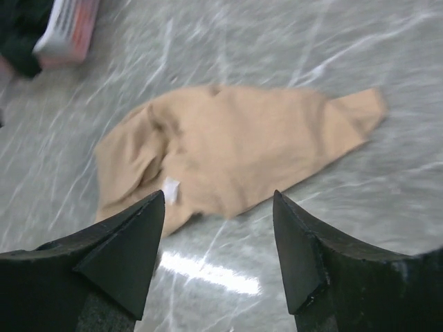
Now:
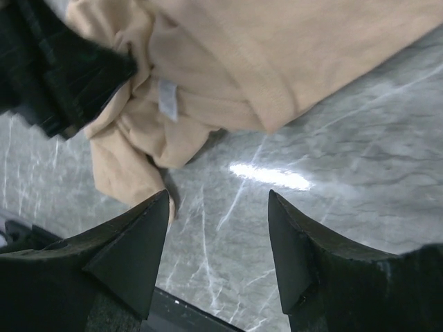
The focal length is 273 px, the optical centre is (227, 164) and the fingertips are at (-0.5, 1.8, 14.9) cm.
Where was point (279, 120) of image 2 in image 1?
[235, 211]
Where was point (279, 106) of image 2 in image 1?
[236, 203]
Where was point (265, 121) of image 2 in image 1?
[227, 211]
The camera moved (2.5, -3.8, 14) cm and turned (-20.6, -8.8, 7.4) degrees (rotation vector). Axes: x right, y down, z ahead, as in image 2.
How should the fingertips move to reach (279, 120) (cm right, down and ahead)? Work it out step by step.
Same point in image 1: (235, 211)
Lens distortion: small, but the point shifts too little to triangulate reliably
Estimated depth ~ 18.7 cm
Right of the camera = (x - centre x) * depth / focal length = (279 - 227) * 18.7 / 273 = 3.6 cm
Down from the camera = (y - centre y) * depth / focal length = (120 - 164) * 18.7 / 273 = -3.0 cm
Offset = (right, down, depth) - fingertips = (3.6, -3.0, 18.7) - (-0.5, 1.8, 14.9) = (4.1, -4.8, 3.8) cm
Between the fingers? no
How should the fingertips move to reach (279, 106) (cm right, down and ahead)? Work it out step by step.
Same point in image 1: (236, 203)
Lens distortion: small
With the camera's turn undone = (236, 203) rotated by (20.6, 8.8, -7.4) degrees = (278, 99)
Parallax in y = 99 - 106 = -7 px, too small to triangulate
Estimated depth ~ 17.8 cm
Right of the camera = (x - centre x) * depth / focal length = (279 - 227) * 17.8 / 273 = 3.4 cm
Down from the camera = (y - centre y) * depth / focal length = (106 - 164) * 17.8 / 273 = -3.8 cm
Offset = (right, down, depth) - fingertips = (3.4, -3.8, 17.8) - (-0.5, 1.8, 14.9) = (3.9, -5.6, 2.9) cm
Between the fingers? no
